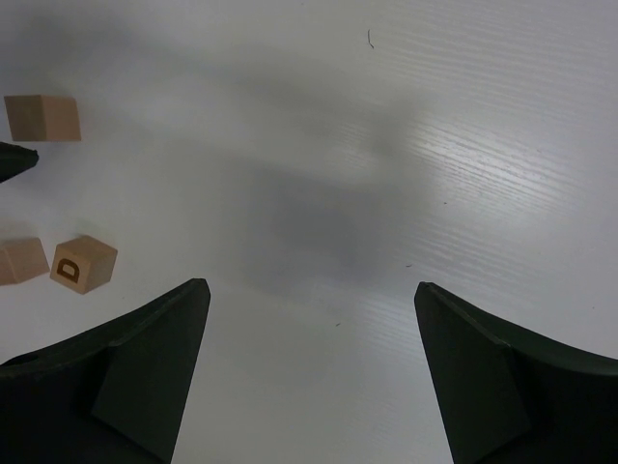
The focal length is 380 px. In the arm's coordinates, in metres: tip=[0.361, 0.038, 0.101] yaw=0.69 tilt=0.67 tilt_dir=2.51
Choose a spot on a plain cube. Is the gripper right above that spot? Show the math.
Plain cube: pixel (22, 256)
Where the gripper would land: (343, 233)
Gap right in the picture ≈ -0.252 m
Gap up in the picture ≈ -0.023 m
Picture right, in the arm's axes = (cos(yaw), sin(yaw)) = (cos(0.69), sin(0.69)) = (0.771, 0.637)
Picture up, in the arm's axes = (-sin(yaw), cos(yaw)) = (-0.637, 0.771)
Move = gap right × picture right + gap up × picture up = -0.252 × (0.771, 0.637) + (-0.023) × (-0.637, 0.771) = (-0.180, -0.178) m
Goal = tip + move = (0.361, 0.038) + (-0.180, -0.178) = (0.181, -0.140) m
Distance to move = √((-0.180)² + (-0.178)²) = 0.253 m
Lined up (within 0.02 m)? 0.253 ≥ 0.02, so no
